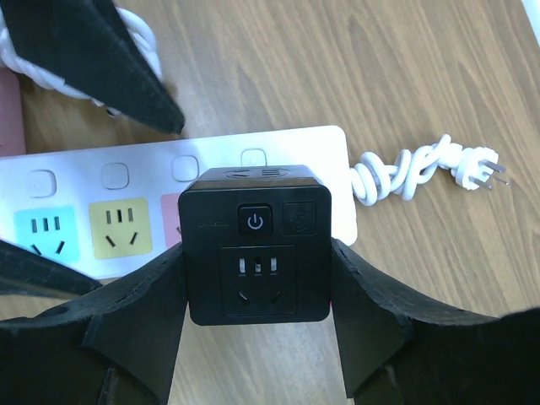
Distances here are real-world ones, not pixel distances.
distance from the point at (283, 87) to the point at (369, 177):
8.9 cm
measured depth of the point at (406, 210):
24.8 cm
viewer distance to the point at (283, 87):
24.0 cm
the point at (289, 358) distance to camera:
23.5 cm
